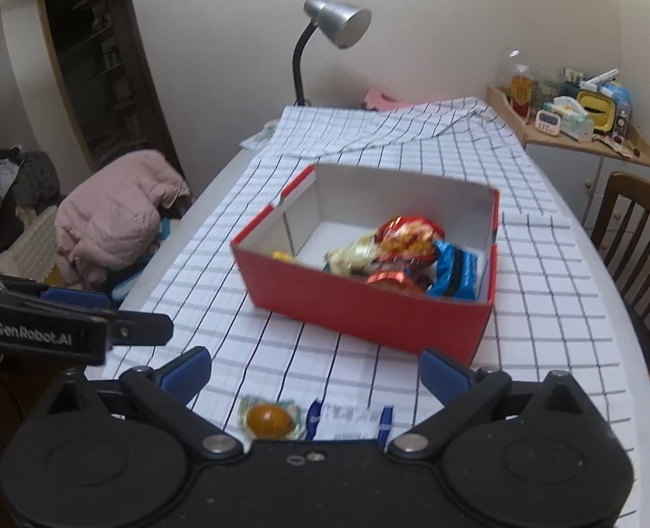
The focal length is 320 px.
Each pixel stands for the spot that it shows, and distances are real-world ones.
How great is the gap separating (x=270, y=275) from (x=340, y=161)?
0.46 meters

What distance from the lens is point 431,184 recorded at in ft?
1.40

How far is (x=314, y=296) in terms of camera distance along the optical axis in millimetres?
344

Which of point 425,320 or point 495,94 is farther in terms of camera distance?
point 495,94

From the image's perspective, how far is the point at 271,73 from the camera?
3.329 ft

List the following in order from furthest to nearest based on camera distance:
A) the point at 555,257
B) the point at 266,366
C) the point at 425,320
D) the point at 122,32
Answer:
1. the point at 122,32
2. the point at 555,257
3. the point at 266,366
4. the point at 425,320

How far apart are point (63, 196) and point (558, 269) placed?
2.35 meters

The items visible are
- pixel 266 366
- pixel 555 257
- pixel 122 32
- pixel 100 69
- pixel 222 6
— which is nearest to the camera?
pixel 266 366

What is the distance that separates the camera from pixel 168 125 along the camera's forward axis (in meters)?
1.20

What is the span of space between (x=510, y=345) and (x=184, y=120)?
1.36 meters

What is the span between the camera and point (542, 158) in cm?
72.9

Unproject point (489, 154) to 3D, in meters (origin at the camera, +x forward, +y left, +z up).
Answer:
(0.698, -0.407, 0.273)

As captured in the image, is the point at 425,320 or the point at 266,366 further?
the point at 266,366

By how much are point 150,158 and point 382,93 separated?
877 mm

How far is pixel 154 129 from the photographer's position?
8.015 ft

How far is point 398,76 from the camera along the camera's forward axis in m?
0.97

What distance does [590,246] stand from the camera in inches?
16.69

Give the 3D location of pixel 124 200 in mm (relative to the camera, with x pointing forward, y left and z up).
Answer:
(936, 676, 221)

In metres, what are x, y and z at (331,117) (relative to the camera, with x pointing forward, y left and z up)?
(0.912, -0.021, 0.444)

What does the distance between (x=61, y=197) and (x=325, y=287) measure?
206.9 cm

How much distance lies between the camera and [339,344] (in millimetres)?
370

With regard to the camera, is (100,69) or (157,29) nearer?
(157,29)

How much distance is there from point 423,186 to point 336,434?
338 millimetres
